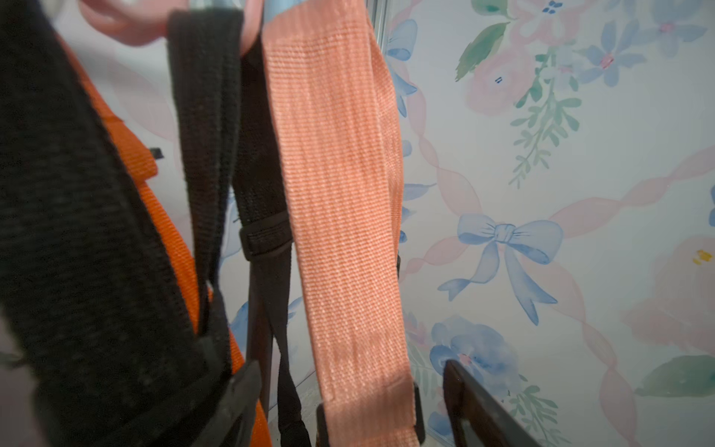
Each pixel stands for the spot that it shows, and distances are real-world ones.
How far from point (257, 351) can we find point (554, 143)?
43.6 cm

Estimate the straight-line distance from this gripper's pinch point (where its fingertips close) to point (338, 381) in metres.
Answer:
0.007

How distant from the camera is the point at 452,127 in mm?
428

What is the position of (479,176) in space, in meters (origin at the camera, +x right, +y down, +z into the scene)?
(0.210, -0.080, 0.414)

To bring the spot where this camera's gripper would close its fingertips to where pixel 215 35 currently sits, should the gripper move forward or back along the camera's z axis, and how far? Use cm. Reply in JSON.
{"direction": "back", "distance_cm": 2.0}

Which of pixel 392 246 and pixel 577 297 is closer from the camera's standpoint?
pixel 392 246

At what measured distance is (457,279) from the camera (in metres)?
0.46

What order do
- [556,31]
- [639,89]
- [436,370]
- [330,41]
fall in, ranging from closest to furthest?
[330,41]
[639,89]
[556,31]
[436,370]

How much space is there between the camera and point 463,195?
433mm

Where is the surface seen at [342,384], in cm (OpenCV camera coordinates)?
(-0.4, 5.6, 9.6)

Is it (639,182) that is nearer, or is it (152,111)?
(152,111)

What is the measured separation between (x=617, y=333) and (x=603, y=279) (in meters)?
0.07

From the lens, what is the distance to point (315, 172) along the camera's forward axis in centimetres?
9.1

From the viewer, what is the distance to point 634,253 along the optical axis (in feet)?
1.05

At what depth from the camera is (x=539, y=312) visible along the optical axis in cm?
39.0

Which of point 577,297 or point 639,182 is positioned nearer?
point 639,182

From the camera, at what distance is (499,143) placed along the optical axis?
1.282 ft

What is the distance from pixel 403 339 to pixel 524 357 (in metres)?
0.43

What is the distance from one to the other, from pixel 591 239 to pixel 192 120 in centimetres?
46.4

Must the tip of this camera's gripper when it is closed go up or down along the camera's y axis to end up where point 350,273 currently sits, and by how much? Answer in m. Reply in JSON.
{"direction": "up", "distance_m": 0.034}

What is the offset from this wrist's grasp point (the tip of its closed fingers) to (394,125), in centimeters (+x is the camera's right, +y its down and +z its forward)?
(2.2, -9.9, 3.3)

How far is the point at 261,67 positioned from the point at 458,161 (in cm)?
40.0

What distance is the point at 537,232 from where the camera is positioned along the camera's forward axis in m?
0.38

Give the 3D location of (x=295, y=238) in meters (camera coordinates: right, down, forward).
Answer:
(-0.021, 0.004, 0.091)

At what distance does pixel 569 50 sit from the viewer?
32.9 centimetres

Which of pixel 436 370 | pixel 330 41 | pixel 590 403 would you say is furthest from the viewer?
pixel 436 370

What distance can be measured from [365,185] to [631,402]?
1.664 feet
